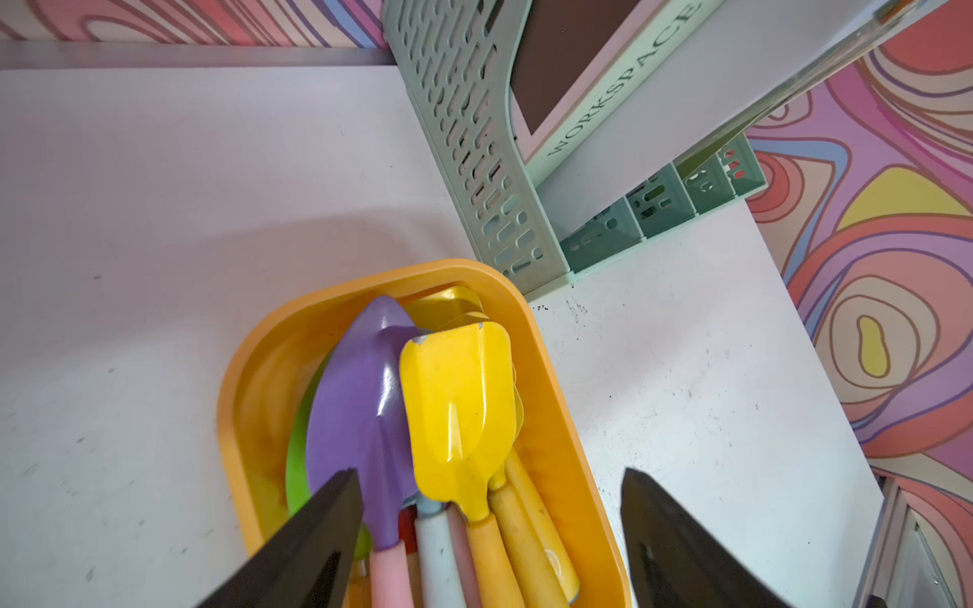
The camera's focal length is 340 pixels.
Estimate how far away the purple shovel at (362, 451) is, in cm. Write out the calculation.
True size ≈ 5.1 cm
Edges: (306, 450), (411, 452)
Apparent size = √((411 − 306)² + (452 − 450)²) = 105 px
Distance from the camera = focal length × true size / apparent size = 340 × 5.1 / 105 = 16.5 cm
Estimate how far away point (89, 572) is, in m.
0.153
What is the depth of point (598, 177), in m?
0.219
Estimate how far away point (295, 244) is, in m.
0.223
